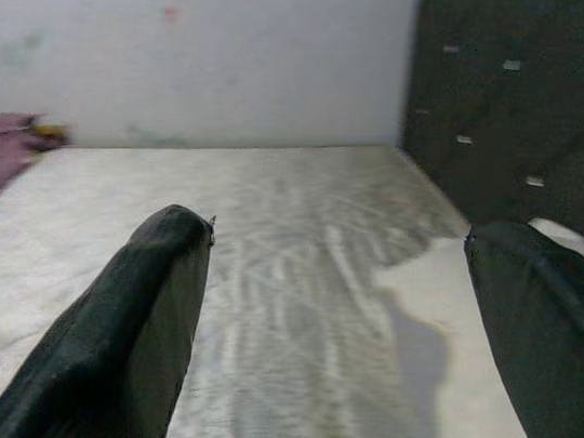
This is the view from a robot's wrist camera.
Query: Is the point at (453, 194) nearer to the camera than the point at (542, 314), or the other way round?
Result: The point at (542, 314)
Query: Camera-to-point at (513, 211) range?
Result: Around 816 mm
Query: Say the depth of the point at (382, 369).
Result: Around 630 mm
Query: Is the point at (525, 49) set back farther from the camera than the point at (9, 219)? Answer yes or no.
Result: No
